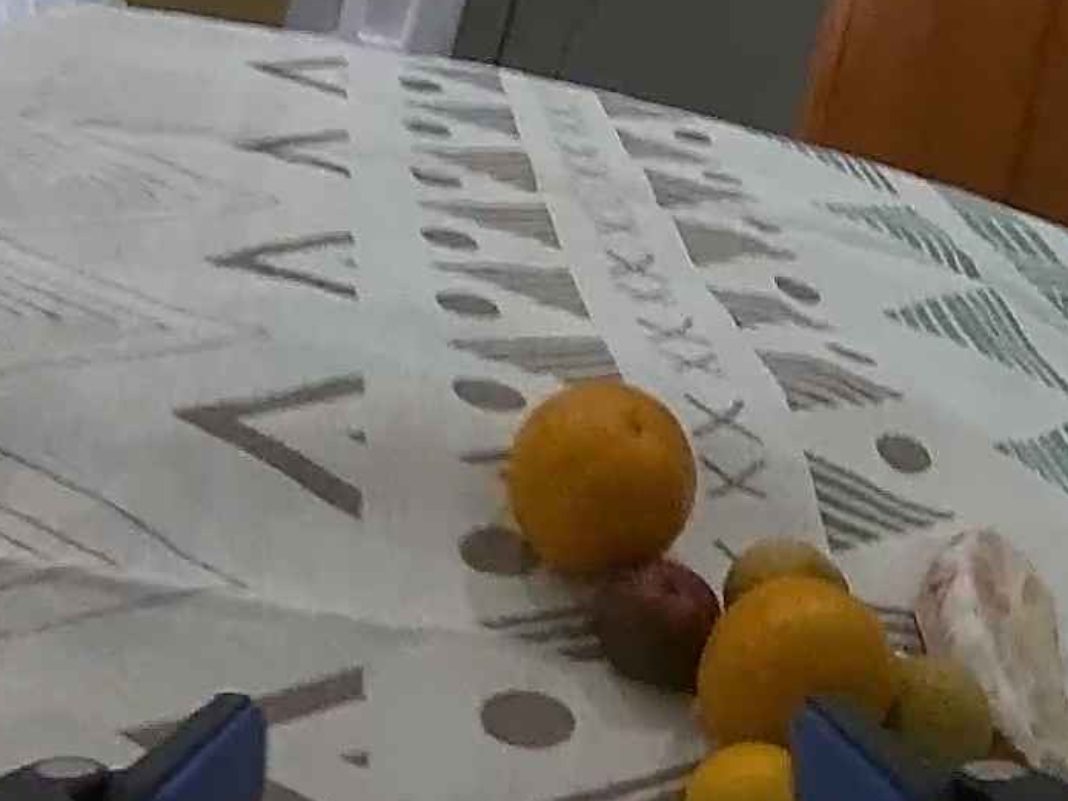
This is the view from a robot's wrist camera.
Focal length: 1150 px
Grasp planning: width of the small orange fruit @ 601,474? 0.039 m
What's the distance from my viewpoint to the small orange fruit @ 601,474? 0.230 m
